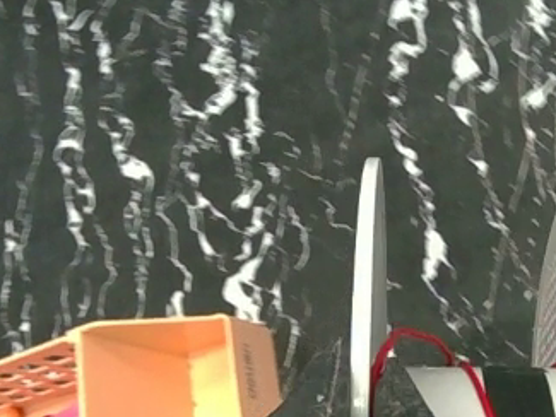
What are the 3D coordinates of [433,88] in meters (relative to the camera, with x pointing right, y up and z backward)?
(0.090, 0.069, -0.425)

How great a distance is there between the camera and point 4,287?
581 millimetres

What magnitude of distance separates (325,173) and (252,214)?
56 mm

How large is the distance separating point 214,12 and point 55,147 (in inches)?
6.44

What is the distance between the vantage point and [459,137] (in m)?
0.41

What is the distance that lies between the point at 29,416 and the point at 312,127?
0.27 metres

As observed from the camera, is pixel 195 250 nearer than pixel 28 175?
Yes

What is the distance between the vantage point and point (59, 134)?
0.60m

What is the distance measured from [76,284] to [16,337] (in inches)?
2.57

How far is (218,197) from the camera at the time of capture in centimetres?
49.0

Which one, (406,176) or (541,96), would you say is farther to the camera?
(406,176)

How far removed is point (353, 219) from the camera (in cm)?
42.9

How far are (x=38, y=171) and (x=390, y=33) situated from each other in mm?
300

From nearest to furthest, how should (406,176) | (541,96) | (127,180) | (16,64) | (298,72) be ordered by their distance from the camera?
1. (541,96)
2. (406,176)
3. (298,72)
4. (127,180)
5. (16,64)

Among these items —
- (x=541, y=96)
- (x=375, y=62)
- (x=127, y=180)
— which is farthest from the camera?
(x=127, y=180)

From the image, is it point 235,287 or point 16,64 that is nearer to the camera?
point 235,287

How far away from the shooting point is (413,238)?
0.40 metres

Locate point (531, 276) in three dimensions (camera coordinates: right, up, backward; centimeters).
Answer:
(12.8, -3.4, -36.0)

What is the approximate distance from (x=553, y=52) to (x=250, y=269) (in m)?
0.21

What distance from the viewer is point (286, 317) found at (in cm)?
43.4

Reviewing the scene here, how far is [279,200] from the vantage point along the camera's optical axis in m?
0.46

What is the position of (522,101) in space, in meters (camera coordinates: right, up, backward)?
(0.132, 0.058, -0.392)

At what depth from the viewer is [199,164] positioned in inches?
20.05
